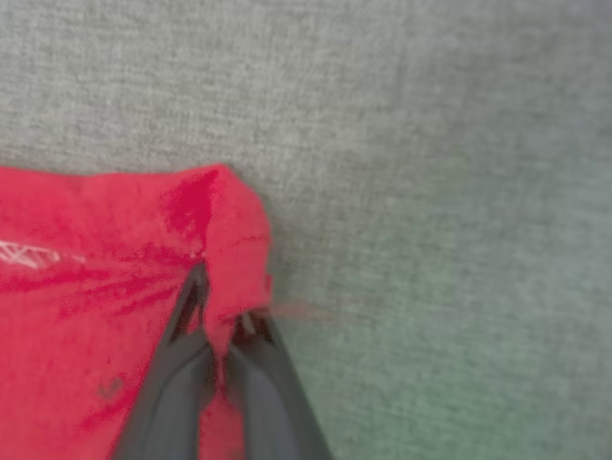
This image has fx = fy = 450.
### Need depth of the spot at pixel (x=496, y=319) from the camera. In cm, please. No need to be exact. Format: JSON
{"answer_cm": 9}

### What's the depth of the spot at pixel (x=48, y=240) in this frame in cm? No need to be exact. Format: JSON
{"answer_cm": 9}

### What is the true 3D distance from the spot at pixel (x=178, y=66) to the spot at pixel (x=220, y=210) in cm? No need to be exact. Format: JSON
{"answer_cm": 3}

### I'd like to know the distance between the spot at pixel (x=47, y=281) and the spot at pixel (x=496, y=319). In cm, please. No need to be exact. Format: JSON
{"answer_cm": 10}

### Find the distance between the spot at pixel (x=539, y=281) and the camera. In cm, please. No need to be exact. Format: JSON
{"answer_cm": 9}

### depth from camera for the spot at pixel (x=220, y=210)
In cm, please. No need to be exact. Format: JSON
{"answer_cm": 9}

### Is it more than 6.8 cm from the camera to the spot at pixel (x=186, y=69)? Format: JSON
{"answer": true}

